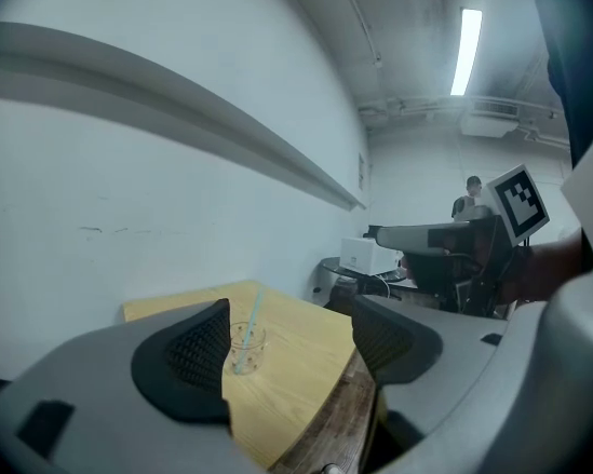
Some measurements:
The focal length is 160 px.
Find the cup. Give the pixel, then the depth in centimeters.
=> (246, 349), 28cm
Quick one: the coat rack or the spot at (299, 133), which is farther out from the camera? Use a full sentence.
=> I can't see the coat rack here.
